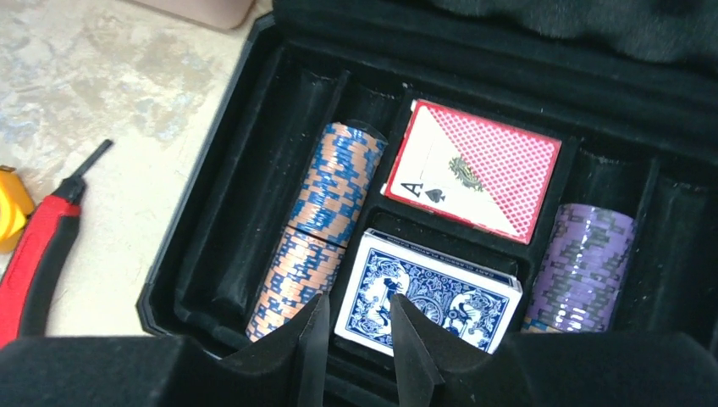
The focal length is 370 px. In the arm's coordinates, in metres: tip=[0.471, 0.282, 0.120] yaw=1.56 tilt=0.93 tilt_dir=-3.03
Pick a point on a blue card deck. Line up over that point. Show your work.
Blue card deck: at (465, 294)
Where the gripper would land: (379, 291)
Offset right in the image ≈ 0.048 m
Offset up in the image ≈ -0.001 m
Image right, in the arm's axes = (cos(yaw), sin(yaw)) = (cos(1.56), sin(1.56)) = (0.011, 1.000)
Image up, in the arm's axes = (-sin(yaw), cos(yaw)) = (-1.000, 0.011)
Move = offset right · image right + offset up · image up = 0.048 · (0.011, 1.000) + (-0.001) · (-1.000, 0.011) = (0.002, 0.048) m
New position = tip + move = (0.471, 0.282) + (0.002, 0.048) = (0.473, 0.330) m
Length of the move = √(0.002² + 0.048²) = 0.048 m
Lined up before the move (within 0.02 m)? 0.048 ≥ 0.02, so no
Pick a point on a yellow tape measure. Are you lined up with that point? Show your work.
Yellow tape measure: at (16, 201)
Where the gripper would land: (379, 291)
Offset right in the image ≈ -0.285 m
Offset up in the image ≈ 0.066 m
Image right, in the arm's axes = (cos(yaw), sin(yaw)) = (cos(1.56), sin(1.56)) = (0.011, 1.000)
Image up, in the arm's axes = (-sin(yaw), cos(yaw)) = (-1.000, 0.011)
Move = offset right · image right + offset up · image up = -0.285 · (0.011, 1.000) + 0.066 · (-1.000, 0.011) = (-0.069, -0.284) m
New position = tip + move = (0.471, 0.282) + (-0.069, -0.284) = (0.402, -0.002) m
Length of the move = √((-0.069)² + (-0.284)²) = 0.292 m
Lined up (within 0.02 m)? 0.292 ≥ 0.02, so no
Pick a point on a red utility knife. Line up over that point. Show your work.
Red utility knife: at (28, 283)
Where the gripper would land: (379, 291)
Offset right in the image ≈ -0.261 m
Offset up in the image ≈ 0.004 m
Image right, in the arm's axes = (cos(yaw), sin(yaw)) = (cos(1.56), sin(1.56)) = (0.011, 1.000)
Image up, in the arm's axes = (-sin(yaw), cos(yaw)) = (-1.000, 0.011)
Move = offset right · image right + offset up · image up = -0.261 · (0.011, 1.000) + 0.004 · (-1.000, 0.011) = (-0.007, -0.261) m
New position = tip + move = (0.471, 0.282) + (-0.007, -0.261) = (0.464, 0.021) m
Length of the move = √((-0.007)² + (-0.261)²) = 0.261 m
Lined up before the move (within 0.02 m)? 0.261 ≥ 0.02, so no
